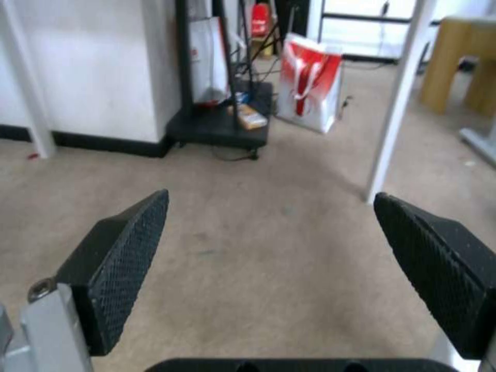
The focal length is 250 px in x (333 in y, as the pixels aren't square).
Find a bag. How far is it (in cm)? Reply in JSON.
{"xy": [310, 66], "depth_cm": 116.1}
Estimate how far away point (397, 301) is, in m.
0.565
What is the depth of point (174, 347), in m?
0.472
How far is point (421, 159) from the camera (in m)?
1.102
